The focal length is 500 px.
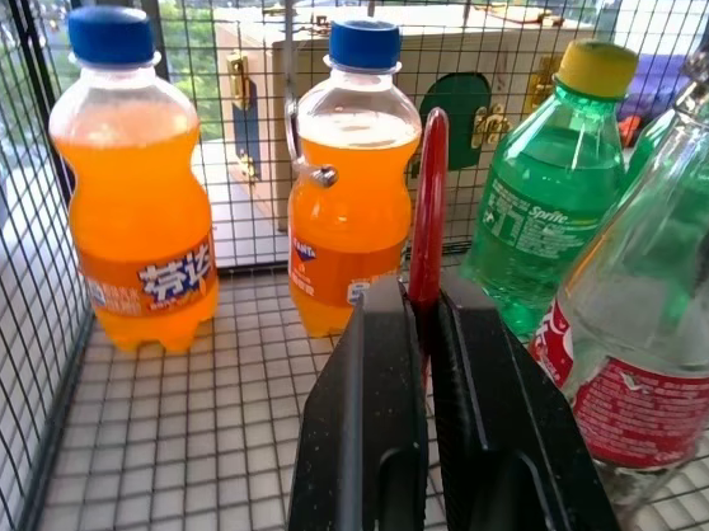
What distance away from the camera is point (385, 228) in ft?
0.808

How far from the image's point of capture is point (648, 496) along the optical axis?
16.2 cm

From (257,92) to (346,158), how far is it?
0.168 metres

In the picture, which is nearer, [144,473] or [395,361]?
[395,361]

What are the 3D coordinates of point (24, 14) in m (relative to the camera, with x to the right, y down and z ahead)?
(-0.156, -0.119, 0.237)

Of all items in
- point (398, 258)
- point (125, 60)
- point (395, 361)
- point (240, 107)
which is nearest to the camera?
point (395, 361)

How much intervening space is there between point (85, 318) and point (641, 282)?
281mm

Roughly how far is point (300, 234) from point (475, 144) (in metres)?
0.223

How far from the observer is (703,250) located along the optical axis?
0.405ft

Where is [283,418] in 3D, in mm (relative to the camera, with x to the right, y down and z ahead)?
(-35, 76, 251)

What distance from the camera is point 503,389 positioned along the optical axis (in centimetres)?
6.5

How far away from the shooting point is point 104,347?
0.918ft

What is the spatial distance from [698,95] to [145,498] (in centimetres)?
24.2

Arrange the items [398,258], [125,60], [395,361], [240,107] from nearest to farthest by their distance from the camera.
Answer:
[395,361] < [125,60] < [398,258] < [240,107]

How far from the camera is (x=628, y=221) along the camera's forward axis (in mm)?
135

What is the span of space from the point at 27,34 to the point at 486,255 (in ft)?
0.820

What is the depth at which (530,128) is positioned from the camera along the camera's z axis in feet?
0.750

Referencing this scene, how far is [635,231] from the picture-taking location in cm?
13.3

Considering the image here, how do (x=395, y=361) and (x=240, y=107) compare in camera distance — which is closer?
(x=395, y=361)

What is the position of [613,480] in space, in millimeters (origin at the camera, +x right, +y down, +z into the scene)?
(83, 69, 158)

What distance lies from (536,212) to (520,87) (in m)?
0.223

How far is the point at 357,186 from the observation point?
231 millimetres
